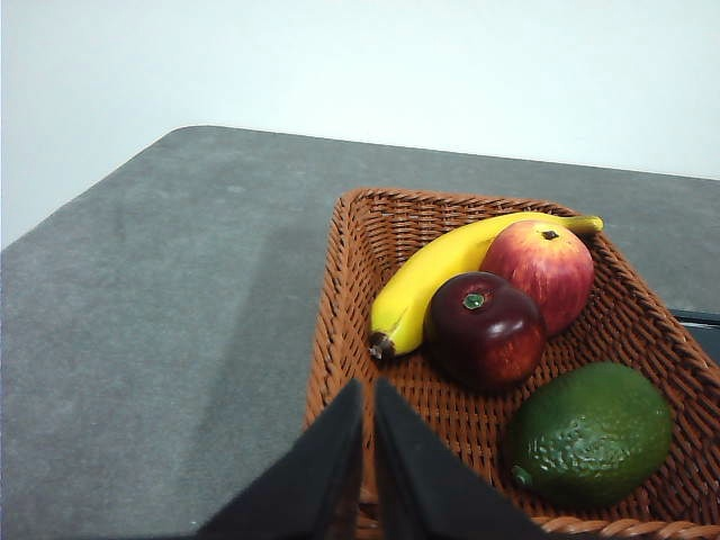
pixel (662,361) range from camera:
0.270 m
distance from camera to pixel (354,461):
0.101 m
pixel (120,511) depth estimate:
0.221 m
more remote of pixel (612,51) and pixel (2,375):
pixel (612,51)
